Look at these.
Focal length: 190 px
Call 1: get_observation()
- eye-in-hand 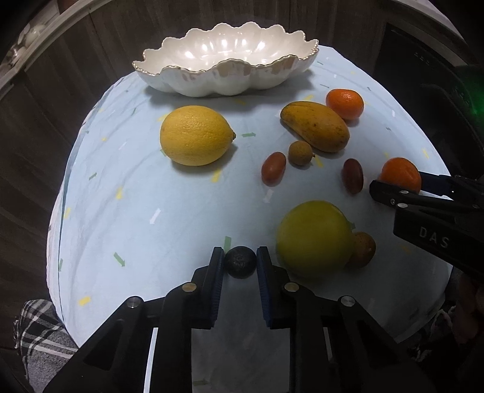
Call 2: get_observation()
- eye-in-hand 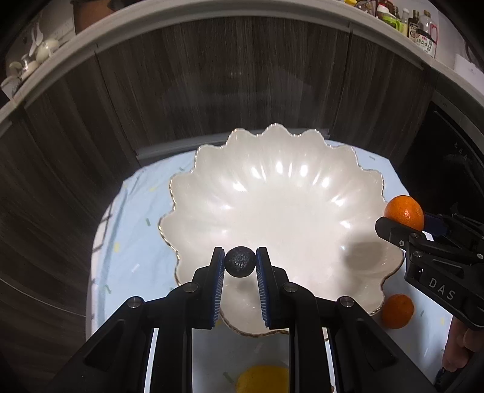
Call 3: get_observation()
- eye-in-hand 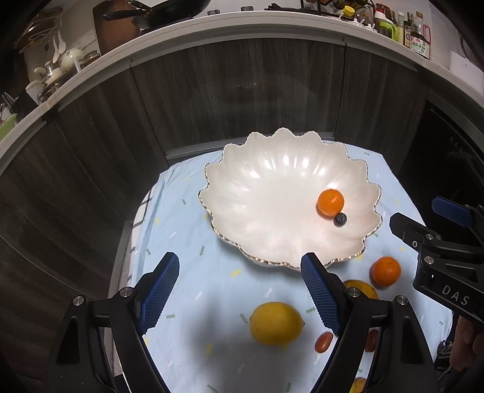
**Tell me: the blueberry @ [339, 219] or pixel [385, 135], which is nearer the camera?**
The blueberry @ [339, 219] sits closer.

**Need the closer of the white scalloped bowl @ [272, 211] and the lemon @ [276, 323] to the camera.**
It's the lemon.

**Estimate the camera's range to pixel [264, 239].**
I'd estimate 27.6 cm.

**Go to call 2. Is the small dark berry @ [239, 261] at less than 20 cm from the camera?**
Yes.

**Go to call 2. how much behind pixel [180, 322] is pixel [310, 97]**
It's 34.1 cm deeper.

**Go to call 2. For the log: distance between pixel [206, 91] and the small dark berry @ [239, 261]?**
approx 39.7 cm

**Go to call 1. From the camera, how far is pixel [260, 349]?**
I'd say 9.7 cm.

